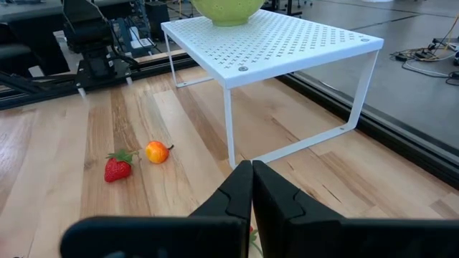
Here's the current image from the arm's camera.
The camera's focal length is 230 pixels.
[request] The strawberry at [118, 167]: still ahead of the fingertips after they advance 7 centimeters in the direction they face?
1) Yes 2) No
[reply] 1
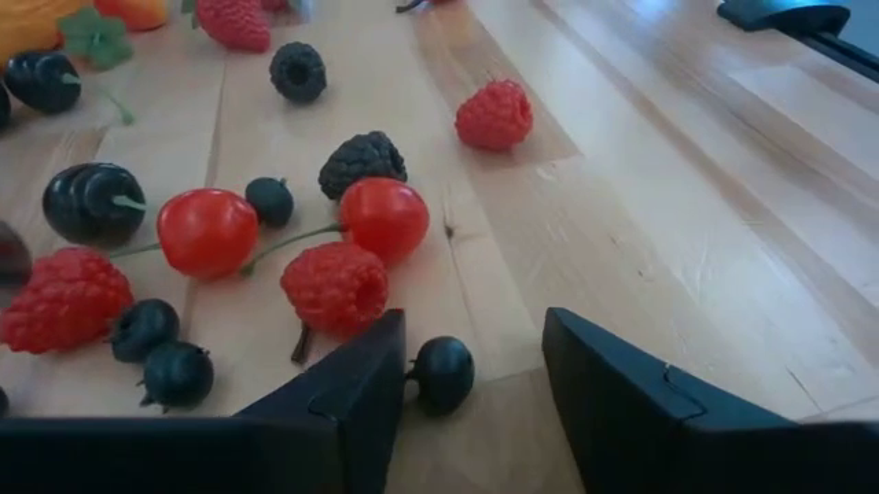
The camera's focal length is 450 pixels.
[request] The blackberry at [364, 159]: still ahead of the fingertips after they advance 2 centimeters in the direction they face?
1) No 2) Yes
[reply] 2
